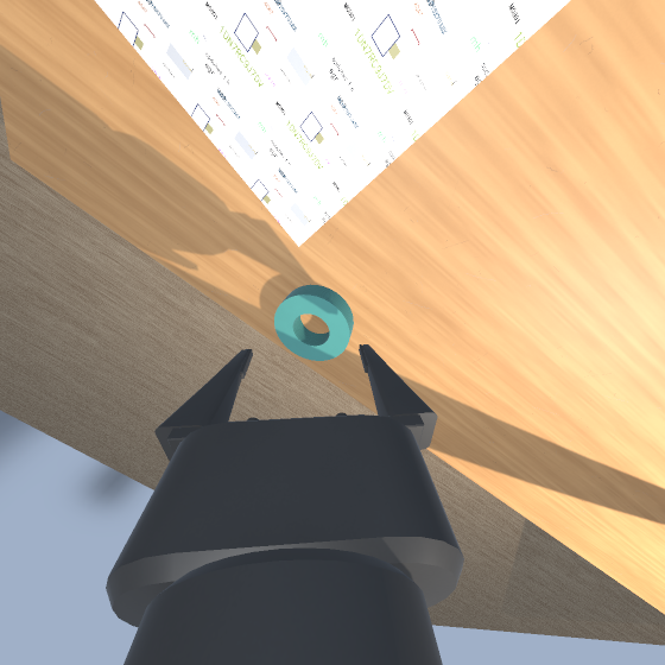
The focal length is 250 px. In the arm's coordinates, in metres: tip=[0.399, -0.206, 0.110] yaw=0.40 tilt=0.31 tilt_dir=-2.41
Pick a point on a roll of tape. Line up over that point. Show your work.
Roll of tape: pixel (321, 306)
Going straight down, the gripper lands at: (327, 309)
Error right in the picture ≈ 0.001 m
Error up in the picture ≈ 0.013 m
Picture right, in the arm's axes = (cos(yaw), sin(yaw)) = (cos(0.40), sin(0.40)) = (0.921, 0.389)
Picture up, in the arm's axes = (-sin(yaw), cos(yaw)) = (-0.389, 0.921)
Move = error right * picture right + error up * picture up = 0.001 * (0.921, 0.389) + 0.013 * (-0.389, 0.921) = (-0.004, 0.012) m
Target = tip + move = (0.399, -0.206) + (-0.004, 0.012) = (0.395, -0.194) m
Distance to move = sqrt((-0.004)^2 + 0.012^2) = 0.013 m
Already lined up (within 0.02 m)? 0.013 < 0.02, so yes
